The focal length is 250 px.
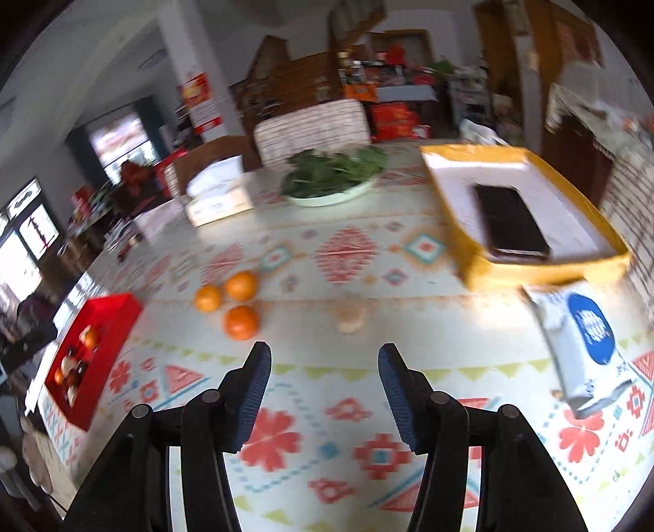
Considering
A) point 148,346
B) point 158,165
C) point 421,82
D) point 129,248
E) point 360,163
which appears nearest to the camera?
point 148,346

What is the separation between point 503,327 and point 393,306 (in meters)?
0.101

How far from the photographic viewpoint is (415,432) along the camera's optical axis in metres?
0.063

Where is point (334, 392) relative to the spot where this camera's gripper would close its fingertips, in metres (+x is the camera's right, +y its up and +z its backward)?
(0.007, -0.046, -0.047)

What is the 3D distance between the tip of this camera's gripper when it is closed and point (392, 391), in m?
0.049

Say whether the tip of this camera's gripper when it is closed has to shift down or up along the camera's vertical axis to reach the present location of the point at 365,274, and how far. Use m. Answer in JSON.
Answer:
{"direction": "up", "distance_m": 0.044}

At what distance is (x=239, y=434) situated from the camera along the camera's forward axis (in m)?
0.065

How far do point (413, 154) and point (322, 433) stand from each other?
53.7 centimetres

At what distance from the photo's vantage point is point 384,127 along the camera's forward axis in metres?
1.802

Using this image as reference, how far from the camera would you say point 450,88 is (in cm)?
242.2

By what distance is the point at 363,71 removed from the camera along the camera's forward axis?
2.013 meters

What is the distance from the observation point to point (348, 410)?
0.162 meters

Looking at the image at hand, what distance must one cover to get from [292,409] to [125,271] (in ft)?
1.856

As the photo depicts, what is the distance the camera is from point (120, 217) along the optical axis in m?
2.683

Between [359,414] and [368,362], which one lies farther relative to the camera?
[368,362]

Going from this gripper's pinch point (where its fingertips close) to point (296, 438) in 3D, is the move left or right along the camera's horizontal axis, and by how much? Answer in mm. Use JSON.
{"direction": "left", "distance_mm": 20}

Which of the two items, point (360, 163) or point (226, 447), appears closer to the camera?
point (226, 447)

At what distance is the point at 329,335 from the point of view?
0.214 metres

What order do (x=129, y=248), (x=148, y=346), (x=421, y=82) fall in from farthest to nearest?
(x=421, y=82) > (x=129, y=248) > (x=148, y=346)

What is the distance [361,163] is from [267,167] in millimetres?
413

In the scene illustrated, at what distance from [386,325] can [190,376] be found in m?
0.199

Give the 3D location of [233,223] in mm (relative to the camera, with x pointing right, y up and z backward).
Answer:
(-167, 109, -437)

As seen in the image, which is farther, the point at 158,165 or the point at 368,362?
the point at 158,165

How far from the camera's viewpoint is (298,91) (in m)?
3.027

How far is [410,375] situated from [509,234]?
9.25 inches

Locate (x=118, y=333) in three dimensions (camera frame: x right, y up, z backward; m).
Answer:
(-0.304, -0.076, -0.275)

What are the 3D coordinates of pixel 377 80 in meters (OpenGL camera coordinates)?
(0.589, 2.200, -2.035)
